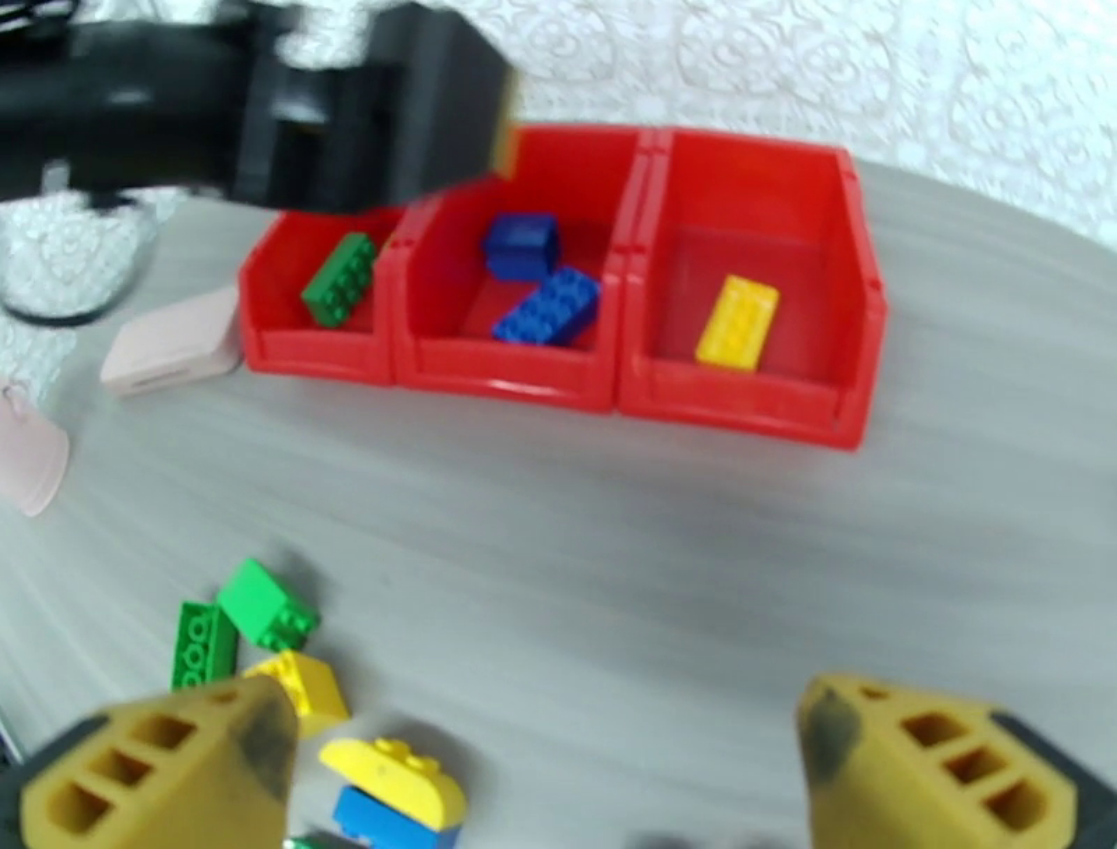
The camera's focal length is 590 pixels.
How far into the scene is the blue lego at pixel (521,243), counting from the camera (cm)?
34.1 centimetres
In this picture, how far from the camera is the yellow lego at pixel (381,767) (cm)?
20.3 centimetres
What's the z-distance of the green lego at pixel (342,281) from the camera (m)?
0.365 metres
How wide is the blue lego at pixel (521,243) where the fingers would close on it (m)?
0.046 metres
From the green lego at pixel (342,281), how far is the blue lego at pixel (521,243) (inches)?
4.9 inches
